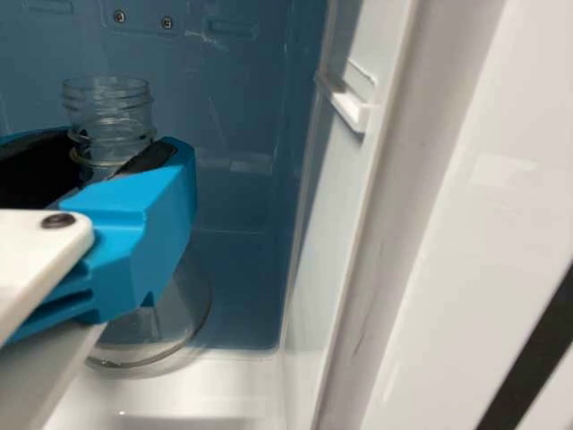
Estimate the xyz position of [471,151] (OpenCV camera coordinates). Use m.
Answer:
(0.037, -0.012, 0.077)

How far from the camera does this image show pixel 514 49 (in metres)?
0.067

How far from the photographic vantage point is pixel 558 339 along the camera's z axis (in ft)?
0.209

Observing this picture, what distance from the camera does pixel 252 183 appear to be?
311 millimetres

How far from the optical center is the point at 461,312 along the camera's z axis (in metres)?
0.081

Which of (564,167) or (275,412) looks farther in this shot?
(275,412)

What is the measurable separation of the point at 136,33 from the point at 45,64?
0.211 feet

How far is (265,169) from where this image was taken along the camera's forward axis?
0.999ft

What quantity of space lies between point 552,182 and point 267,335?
0.190 metres

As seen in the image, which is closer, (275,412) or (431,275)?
(431,275)

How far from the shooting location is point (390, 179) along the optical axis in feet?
0.299

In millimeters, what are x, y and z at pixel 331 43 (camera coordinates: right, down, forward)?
(17, -61, 138)

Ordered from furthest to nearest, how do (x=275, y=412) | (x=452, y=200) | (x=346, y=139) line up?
(x=275, y=412), (x=346, y=139), (x=452, y=200)

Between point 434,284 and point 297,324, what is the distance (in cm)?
9.5

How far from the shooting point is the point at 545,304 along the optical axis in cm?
6.5

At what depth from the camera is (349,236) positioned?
10.2 cm

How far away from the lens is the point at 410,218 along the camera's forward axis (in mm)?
92

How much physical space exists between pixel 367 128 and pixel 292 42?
0.187 metres

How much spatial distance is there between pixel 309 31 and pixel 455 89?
0.579ft

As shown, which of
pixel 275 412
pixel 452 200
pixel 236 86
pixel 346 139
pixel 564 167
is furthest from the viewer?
pixel 236 86

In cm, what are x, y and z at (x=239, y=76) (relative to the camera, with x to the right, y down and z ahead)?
(-3.0, -9.6, 27.0)

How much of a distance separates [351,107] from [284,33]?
0.178 metres

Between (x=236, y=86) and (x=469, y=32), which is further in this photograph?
(x=236, y=86)
